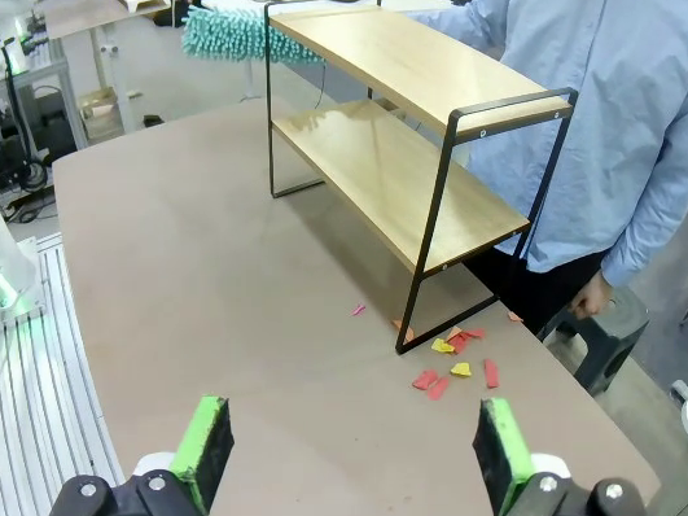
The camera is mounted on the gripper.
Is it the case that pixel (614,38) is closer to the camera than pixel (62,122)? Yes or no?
yes
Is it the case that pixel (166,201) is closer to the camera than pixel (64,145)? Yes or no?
yes
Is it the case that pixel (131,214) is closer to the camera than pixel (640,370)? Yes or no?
yes
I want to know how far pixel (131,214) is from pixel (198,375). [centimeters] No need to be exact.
Around 39 centimeters.
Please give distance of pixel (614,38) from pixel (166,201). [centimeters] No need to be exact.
80 centimeters or so.
